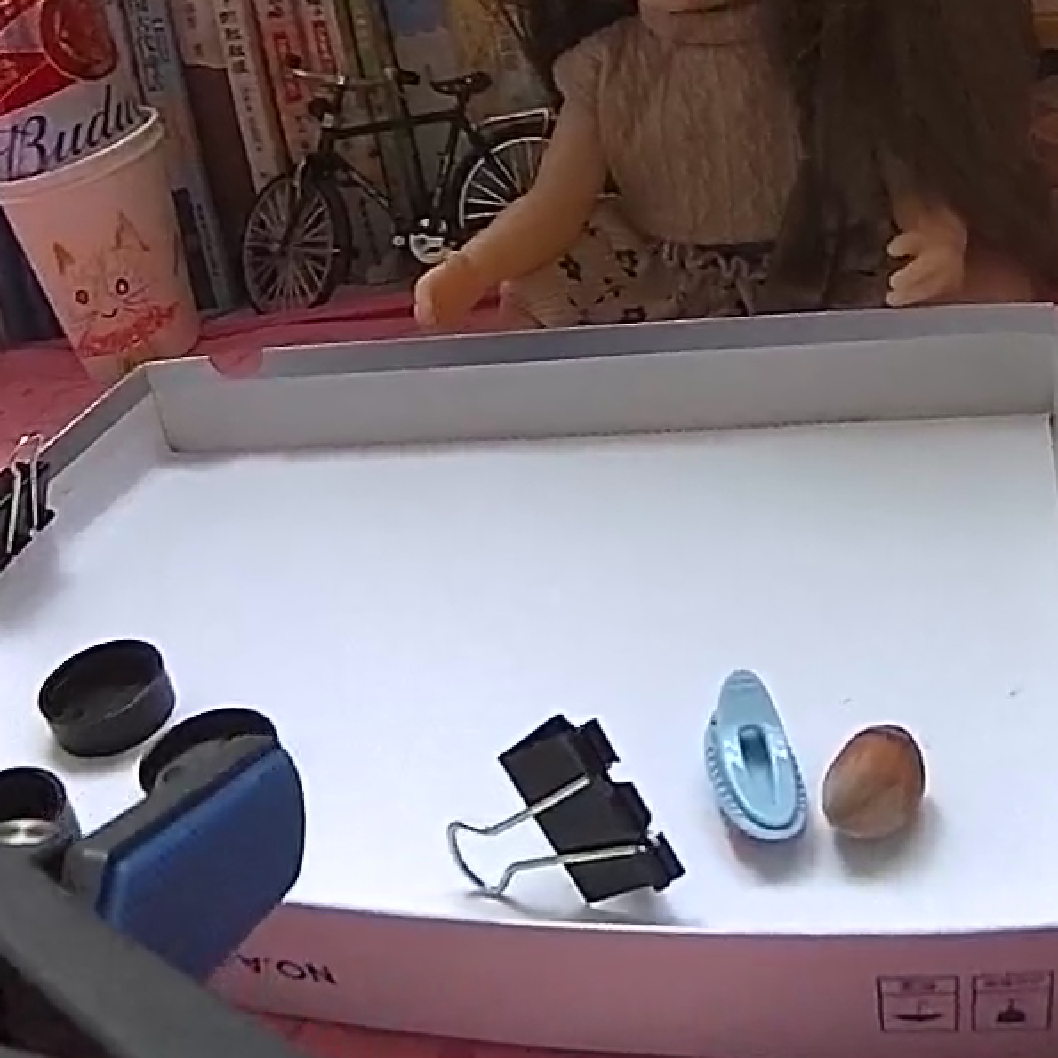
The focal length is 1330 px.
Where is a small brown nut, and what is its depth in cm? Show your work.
Pixel: (875, 783)
Endpoints: (873, 726), (873, 840)
Span in pixels = 840 - 726 = 114 px
Physical span ≈ 2.2 cm
Distance from the camera = focal length * physical span / span in pixels = 1330 * 2.2 / 114 = 25.7 cm
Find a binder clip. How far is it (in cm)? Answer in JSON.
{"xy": [598, 824], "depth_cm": 22.7}
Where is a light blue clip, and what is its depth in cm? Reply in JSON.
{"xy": [756, 776], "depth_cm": 25.3}
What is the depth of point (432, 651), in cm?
31.5
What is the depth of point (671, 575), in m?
0.332
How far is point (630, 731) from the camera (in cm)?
27.9
